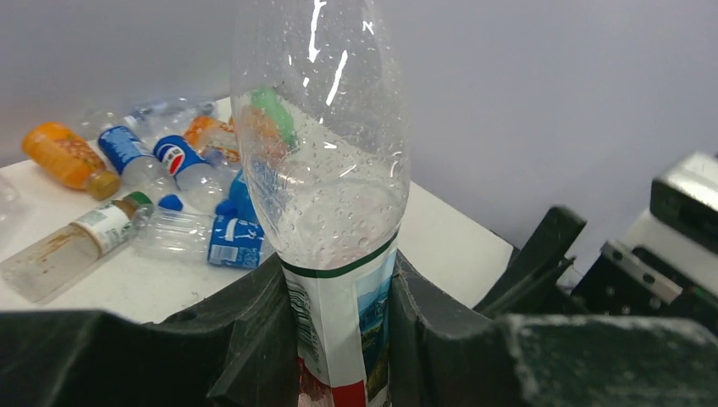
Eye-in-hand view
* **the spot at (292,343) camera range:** 11.3 centimetres
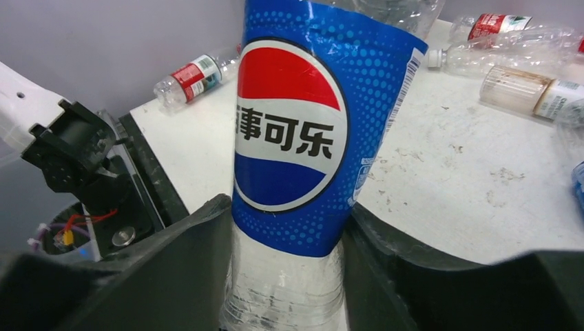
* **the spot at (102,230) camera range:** 40.1 centimetres
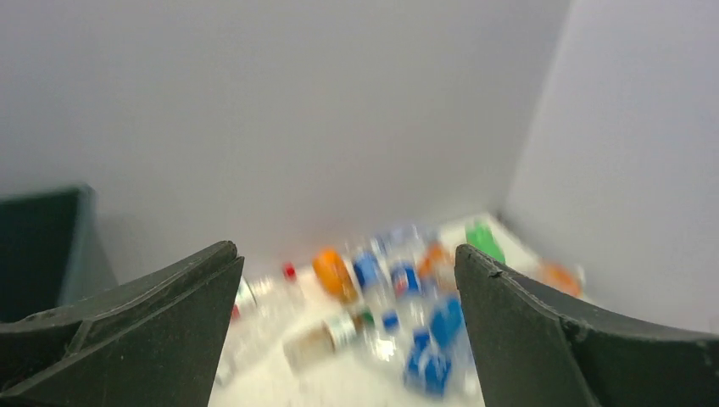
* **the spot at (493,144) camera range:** 86.8 centimetres
